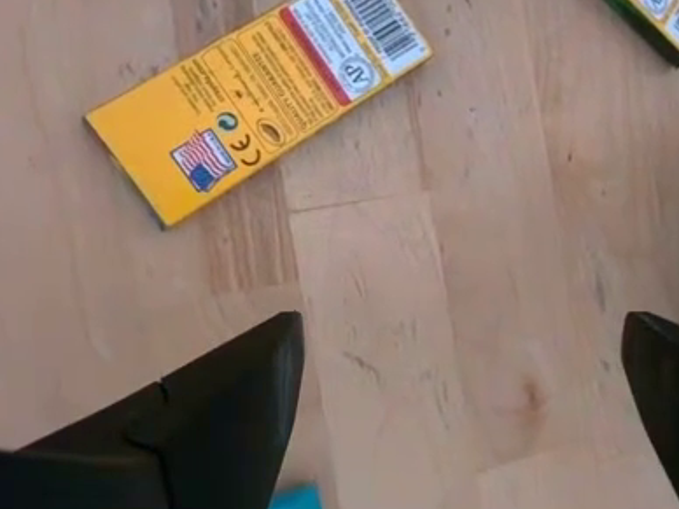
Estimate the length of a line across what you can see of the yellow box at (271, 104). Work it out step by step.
Actual span ≈ 3.7 cm
Edge pixels: (227, 36), (297, 145)
Span in the image = √((297 − 227)² + (145 − 36)²) = 130 px
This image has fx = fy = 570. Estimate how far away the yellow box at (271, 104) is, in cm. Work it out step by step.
Distance = focal length × actual span ÷ span in the image = 570 × 3.7 ÷ 130 = 16.2 cm
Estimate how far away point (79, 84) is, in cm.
15.9
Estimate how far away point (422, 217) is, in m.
0.192
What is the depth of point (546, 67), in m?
0.209
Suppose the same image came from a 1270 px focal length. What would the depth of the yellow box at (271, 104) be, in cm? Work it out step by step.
Distance = focal length × actual span ÷ span in the image = 1270 × 3.7 ÷ 130 = 36.1 cm
